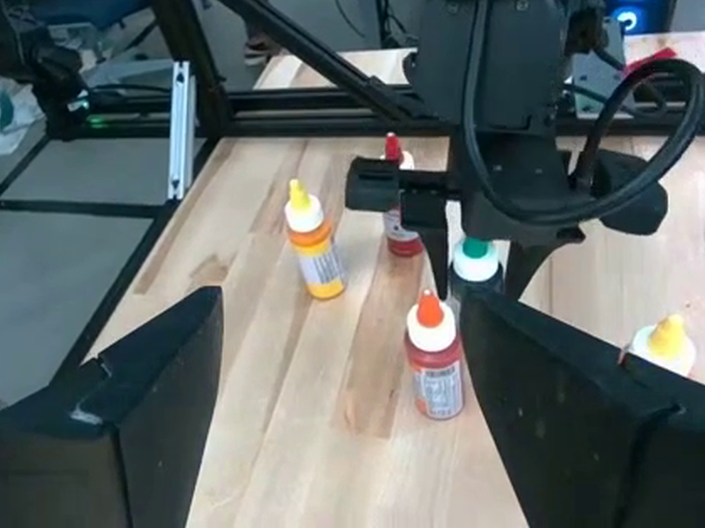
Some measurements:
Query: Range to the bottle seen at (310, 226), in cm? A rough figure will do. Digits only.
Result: 41
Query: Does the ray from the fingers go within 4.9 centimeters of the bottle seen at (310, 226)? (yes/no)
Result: no
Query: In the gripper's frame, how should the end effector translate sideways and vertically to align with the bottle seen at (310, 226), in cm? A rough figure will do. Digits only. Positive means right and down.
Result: [-1, 9]
